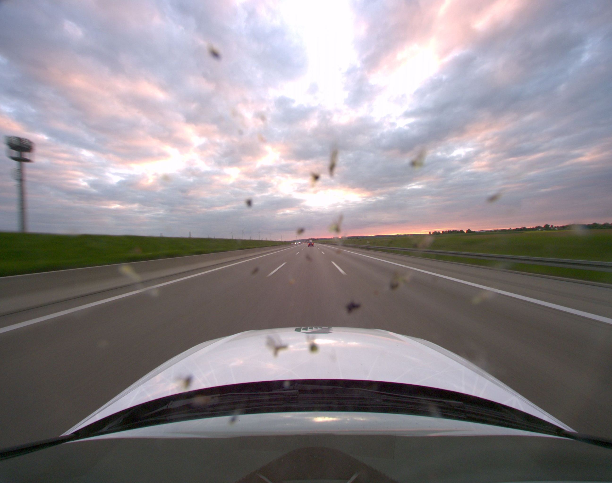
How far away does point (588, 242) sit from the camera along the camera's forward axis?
9846 millimetres

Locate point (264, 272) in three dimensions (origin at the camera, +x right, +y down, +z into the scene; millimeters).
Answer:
(-2287, 1591, 11525)

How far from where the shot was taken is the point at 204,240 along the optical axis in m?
69.6

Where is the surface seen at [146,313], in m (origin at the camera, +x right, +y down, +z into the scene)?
(-3.55, 1.58, 4.97)

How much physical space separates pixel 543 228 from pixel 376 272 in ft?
35.9

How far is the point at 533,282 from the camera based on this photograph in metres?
7.54

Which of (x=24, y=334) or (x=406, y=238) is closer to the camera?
(x=24, y=334)

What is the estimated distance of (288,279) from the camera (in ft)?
30.3

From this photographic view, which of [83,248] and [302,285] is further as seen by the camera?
[83,248]

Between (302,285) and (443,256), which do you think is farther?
(443,256)

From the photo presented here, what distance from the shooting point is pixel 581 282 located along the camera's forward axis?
7282mm

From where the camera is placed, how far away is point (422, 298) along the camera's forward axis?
230 inches

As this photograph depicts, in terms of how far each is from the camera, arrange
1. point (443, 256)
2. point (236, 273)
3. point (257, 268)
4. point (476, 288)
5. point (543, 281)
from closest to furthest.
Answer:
1. point (476, 288)
2. point (543, 281)
3. point (236, 273)
4. point (257, 268)
5. point (443, 256)

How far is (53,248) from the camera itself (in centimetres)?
2723

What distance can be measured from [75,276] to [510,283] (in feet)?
44.0

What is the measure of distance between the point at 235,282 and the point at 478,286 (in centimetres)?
833

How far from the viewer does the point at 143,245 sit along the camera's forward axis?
41.5m

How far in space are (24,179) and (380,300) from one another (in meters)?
106

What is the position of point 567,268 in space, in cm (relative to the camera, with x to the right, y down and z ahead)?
(950, 105, 844)

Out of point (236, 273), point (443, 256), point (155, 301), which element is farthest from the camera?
point (443, 256)

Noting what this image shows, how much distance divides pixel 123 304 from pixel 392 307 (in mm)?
6625

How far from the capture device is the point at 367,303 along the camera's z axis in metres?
5.48

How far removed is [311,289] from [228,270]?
7335 mm
